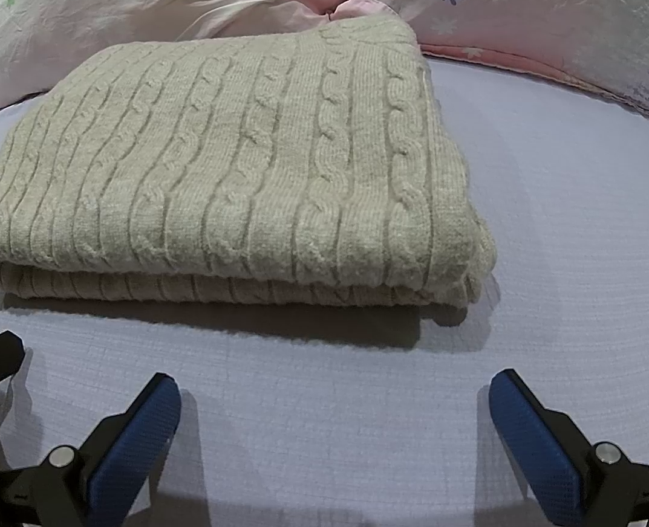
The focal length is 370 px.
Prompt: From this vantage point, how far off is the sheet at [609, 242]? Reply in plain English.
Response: Seen from the camera, the sheet at [609, 242] lies at a depth of 0.153 meters.

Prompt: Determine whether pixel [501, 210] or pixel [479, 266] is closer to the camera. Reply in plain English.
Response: Out of pixel [501, 210] and pixel [479, 266], closest to the camera is pixel [479, 266].

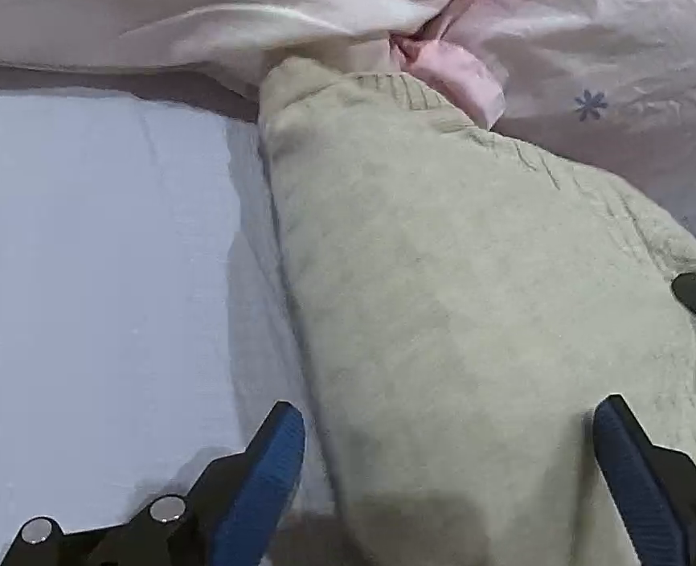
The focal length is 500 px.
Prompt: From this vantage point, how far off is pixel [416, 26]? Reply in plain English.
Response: Seen from the camera, pixel [416, 26] lies at a depth of 0.226 meters.

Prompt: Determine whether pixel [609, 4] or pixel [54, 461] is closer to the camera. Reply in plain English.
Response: Out of pixel [609, 4] and pixel [54, 461], closest to the camera is pixel [54, 461].

